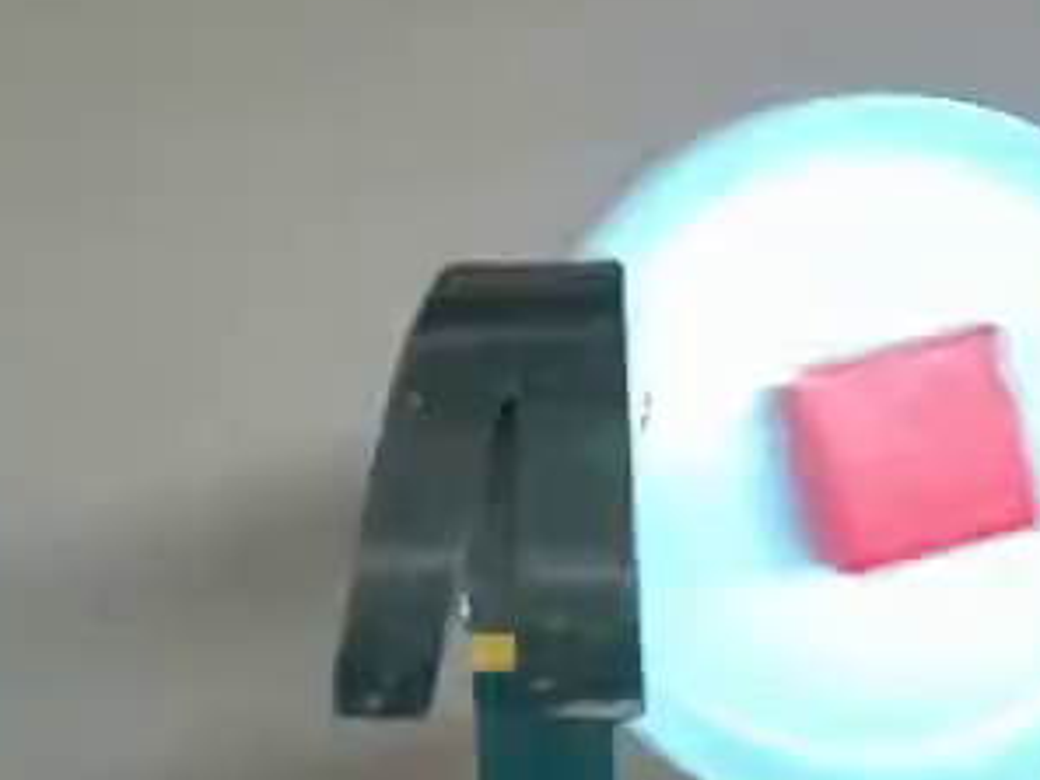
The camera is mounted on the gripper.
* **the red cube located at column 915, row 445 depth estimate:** 30.9 cm
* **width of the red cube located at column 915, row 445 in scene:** 5.3 cm
